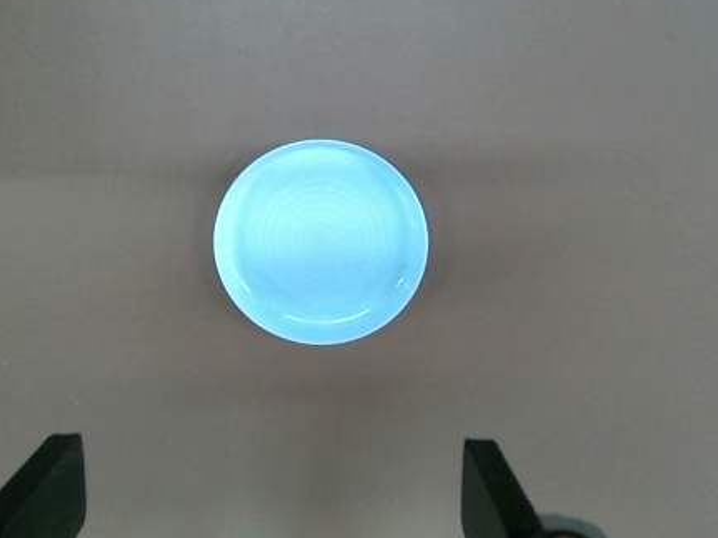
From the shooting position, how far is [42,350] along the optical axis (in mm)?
594

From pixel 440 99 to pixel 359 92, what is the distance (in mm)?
69

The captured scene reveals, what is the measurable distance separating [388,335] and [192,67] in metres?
0.295

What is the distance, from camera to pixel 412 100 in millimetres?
535

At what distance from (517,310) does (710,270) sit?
17.5 cm

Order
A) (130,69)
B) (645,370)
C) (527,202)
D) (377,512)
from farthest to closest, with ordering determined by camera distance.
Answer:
(377,512) > (645,370) > (527,202) > (130,69)

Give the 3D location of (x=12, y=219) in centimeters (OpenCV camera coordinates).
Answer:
(-30.8, -4.4, 55.2)

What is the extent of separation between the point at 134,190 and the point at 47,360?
0.621 ft

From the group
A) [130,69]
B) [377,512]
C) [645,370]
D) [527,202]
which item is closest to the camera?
[130,69]

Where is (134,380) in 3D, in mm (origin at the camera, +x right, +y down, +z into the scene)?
(-214, 105, 608)

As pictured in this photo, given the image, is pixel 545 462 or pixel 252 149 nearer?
pixel 252 149

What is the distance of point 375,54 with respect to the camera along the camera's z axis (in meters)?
0.521

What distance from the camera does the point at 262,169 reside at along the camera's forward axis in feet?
1.775

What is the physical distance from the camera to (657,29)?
1.720ft

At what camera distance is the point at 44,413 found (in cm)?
61.6

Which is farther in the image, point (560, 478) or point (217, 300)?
point (560, 478)

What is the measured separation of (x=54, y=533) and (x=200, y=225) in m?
0.444

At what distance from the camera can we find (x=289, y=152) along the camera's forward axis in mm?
538

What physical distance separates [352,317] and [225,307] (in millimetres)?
116

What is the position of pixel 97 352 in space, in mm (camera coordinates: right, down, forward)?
(-245, 78, 597)

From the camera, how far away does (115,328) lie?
1.938 feet

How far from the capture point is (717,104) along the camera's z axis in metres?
0.547

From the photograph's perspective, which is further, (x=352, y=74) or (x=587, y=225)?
(x=587, y=225)
